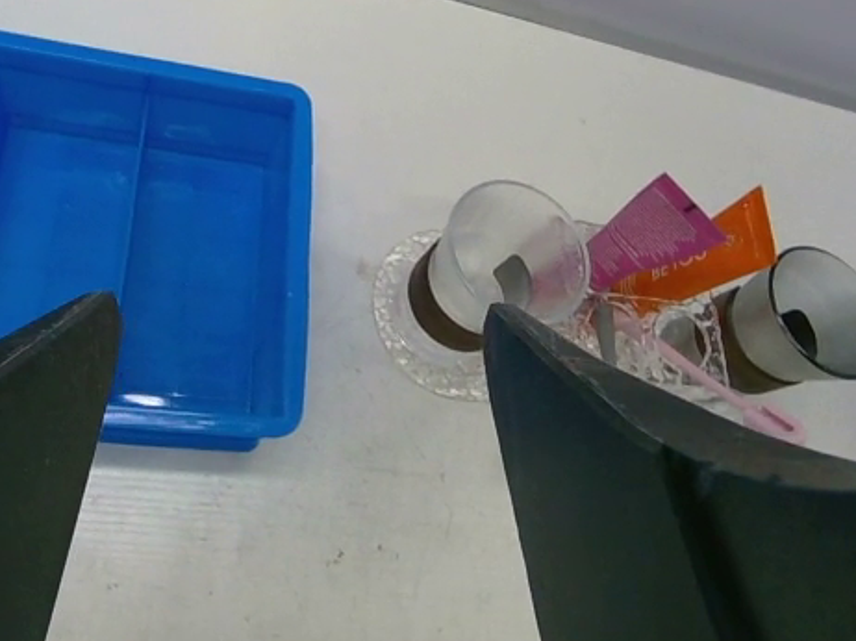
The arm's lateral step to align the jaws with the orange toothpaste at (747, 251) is 225 mm to the right.
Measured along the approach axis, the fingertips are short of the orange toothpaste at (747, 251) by 154 mm.
